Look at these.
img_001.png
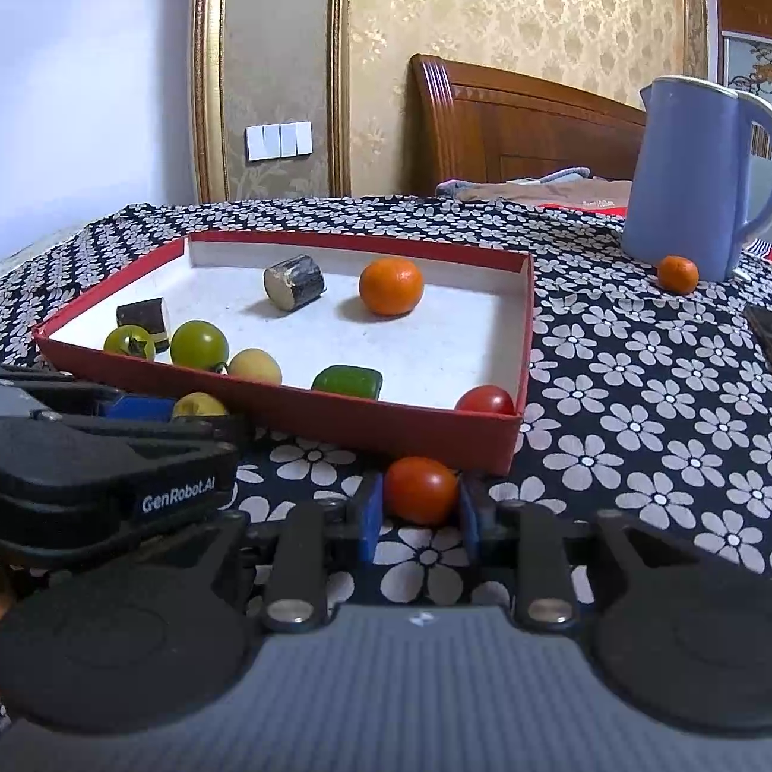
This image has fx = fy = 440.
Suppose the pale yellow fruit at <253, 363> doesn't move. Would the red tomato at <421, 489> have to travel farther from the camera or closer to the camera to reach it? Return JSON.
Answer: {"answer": "farther"}
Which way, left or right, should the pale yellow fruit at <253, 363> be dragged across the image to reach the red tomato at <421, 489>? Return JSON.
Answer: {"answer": "right"}
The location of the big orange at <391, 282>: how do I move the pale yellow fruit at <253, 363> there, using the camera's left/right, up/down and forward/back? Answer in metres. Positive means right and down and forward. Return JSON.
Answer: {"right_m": 0.065, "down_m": -0.053, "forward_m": 0.070}
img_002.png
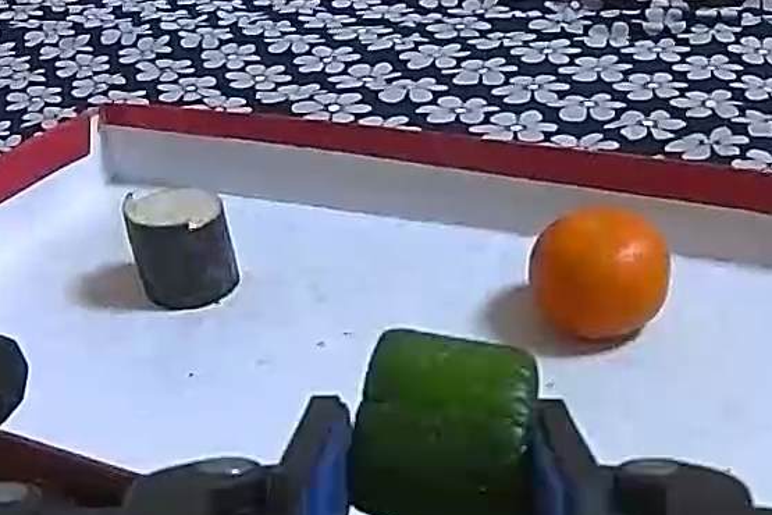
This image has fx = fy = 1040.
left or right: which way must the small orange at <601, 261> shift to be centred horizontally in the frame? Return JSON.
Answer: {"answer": "left"}
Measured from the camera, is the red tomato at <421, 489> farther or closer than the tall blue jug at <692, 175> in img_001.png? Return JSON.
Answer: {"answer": "closer"}
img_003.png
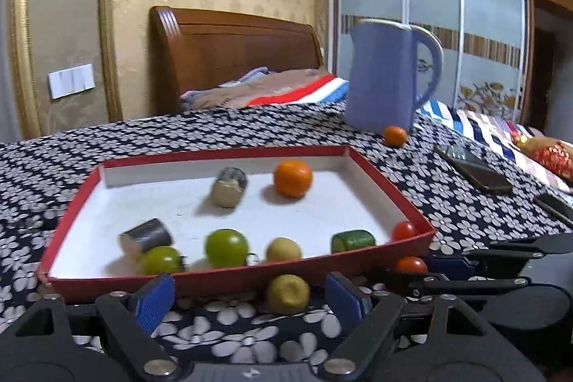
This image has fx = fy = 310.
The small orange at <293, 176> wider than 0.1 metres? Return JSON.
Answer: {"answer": false}
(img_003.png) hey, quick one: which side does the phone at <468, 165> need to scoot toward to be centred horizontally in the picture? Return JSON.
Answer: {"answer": "left"}
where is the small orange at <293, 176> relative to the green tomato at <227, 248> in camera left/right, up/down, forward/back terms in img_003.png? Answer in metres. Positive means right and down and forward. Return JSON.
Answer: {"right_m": 0.062, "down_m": -0.062, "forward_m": 0.094}
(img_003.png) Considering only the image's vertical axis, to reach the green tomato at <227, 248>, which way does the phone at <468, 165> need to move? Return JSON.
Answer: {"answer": "down"}
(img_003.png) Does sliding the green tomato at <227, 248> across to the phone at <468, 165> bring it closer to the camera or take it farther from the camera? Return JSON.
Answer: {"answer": "farther"}
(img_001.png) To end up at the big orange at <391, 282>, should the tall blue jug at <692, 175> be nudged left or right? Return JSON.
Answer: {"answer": "left"}
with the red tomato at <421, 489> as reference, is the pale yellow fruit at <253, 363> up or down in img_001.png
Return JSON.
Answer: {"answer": "up"}
